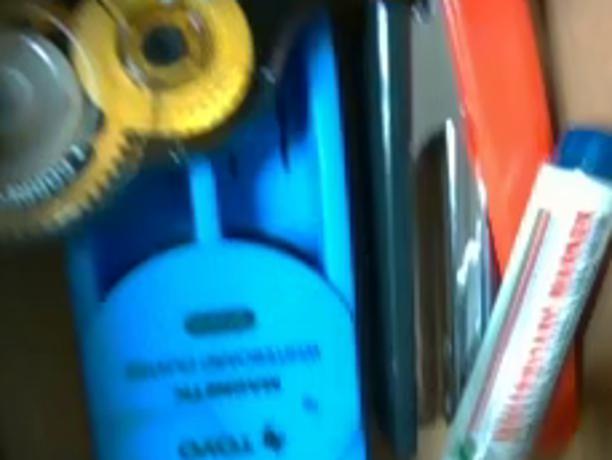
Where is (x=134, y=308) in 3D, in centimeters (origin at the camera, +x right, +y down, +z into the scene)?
(-3.0, 1.4, 15.4)

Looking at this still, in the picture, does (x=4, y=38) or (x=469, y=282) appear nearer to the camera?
(x=4, y=38)

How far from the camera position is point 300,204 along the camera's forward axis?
157mm

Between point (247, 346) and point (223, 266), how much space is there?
1.6 centimetres

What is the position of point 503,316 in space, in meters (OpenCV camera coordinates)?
(0.037, 0.016, 0.161)

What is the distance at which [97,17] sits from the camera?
0.140m

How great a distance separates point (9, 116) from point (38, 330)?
0.186 ft

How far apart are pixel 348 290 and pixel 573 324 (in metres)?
0.042

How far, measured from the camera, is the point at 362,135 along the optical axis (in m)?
0.166

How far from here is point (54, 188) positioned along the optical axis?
0.141m

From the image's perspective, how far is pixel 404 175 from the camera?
16.4cm

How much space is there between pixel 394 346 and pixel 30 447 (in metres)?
0.081

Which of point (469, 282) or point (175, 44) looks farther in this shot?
point (469, 282)

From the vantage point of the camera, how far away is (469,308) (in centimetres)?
16.8

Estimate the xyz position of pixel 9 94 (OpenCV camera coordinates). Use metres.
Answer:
(-0.047, -0.021, 0.138)

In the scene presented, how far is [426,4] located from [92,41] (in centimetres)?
6.2

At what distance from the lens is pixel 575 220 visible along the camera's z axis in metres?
0.153

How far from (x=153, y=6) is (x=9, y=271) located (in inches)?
2.61

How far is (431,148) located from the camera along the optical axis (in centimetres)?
16.7

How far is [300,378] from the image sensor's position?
0.160m

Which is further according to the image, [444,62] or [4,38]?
[444,62]
